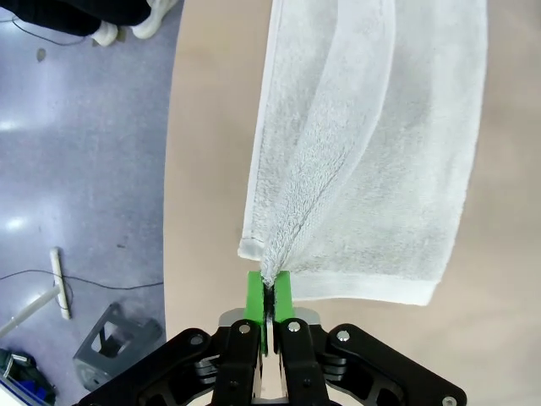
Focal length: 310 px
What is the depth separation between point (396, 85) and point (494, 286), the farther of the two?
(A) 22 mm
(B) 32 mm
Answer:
B
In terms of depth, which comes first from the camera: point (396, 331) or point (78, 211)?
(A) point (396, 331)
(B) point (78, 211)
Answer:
A
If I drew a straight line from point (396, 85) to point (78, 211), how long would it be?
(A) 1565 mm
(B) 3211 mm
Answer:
A
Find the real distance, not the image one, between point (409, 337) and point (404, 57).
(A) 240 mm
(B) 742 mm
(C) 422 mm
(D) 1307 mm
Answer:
A
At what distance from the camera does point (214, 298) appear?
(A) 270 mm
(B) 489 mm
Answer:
A
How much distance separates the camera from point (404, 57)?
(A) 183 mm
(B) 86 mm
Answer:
A
